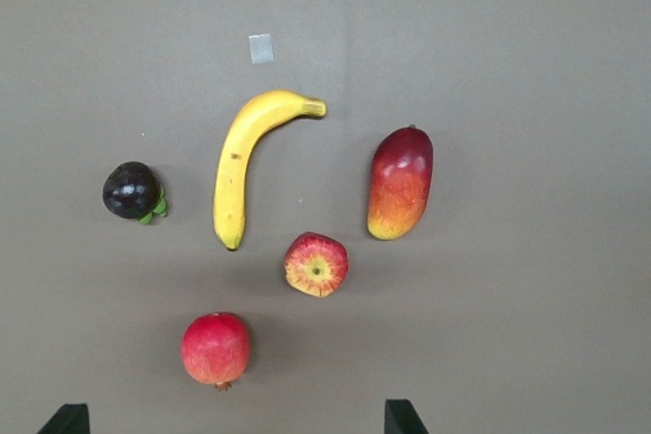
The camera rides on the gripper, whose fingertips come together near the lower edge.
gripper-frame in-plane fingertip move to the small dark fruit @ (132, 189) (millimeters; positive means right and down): (-135, -67)
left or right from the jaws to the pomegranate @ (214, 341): left
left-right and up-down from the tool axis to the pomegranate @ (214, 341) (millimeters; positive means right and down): (-52, 95)
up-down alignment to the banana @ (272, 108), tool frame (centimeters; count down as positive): -15.1
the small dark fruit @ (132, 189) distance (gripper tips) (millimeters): 390
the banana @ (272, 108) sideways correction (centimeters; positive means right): 1.0
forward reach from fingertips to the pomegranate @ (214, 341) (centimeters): 36.2
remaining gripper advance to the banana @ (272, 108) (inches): 14.8
